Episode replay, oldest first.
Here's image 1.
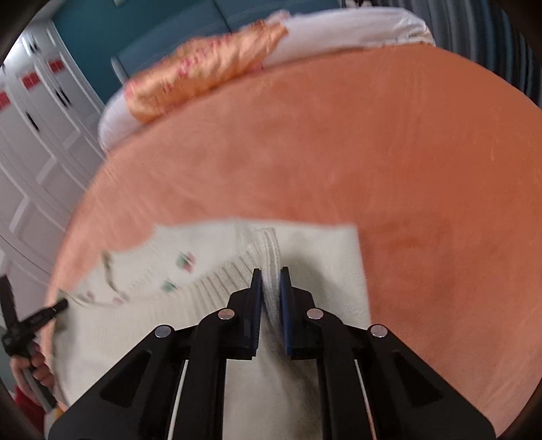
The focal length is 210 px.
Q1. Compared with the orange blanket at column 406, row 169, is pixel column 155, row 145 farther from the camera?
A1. Yes.

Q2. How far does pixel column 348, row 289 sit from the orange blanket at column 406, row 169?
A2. Around 14.1 cm.

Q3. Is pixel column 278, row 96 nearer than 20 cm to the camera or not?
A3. No.

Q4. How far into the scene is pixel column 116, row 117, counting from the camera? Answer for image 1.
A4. Somewhere near 68.9 cm.

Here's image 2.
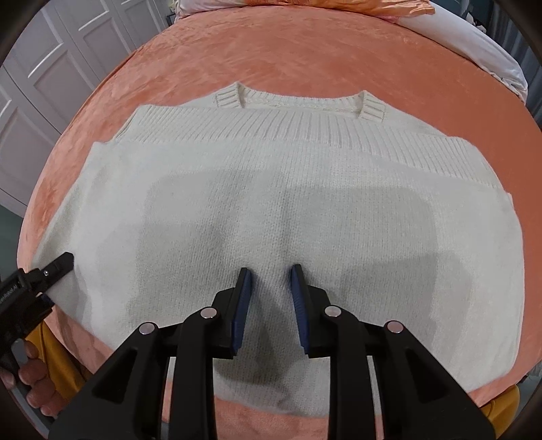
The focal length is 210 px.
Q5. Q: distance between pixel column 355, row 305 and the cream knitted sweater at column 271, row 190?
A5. Straight line: 8.2 cm.

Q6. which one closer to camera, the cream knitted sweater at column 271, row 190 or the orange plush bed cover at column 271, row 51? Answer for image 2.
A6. The cream knitted sweater, it seems.

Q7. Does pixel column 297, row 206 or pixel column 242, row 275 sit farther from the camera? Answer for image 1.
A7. That would be pixel column 297, row 206.

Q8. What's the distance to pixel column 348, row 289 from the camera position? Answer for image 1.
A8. Pixel column 348, row 289 sits about 13.1 cm away.

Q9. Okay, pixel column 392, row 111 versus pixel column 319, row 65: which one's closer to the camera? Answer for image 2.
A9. The closer one is pixel column 392, row 111.

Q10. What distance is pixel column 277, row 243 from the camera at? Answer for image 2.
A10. Approximately 11.4 cm.

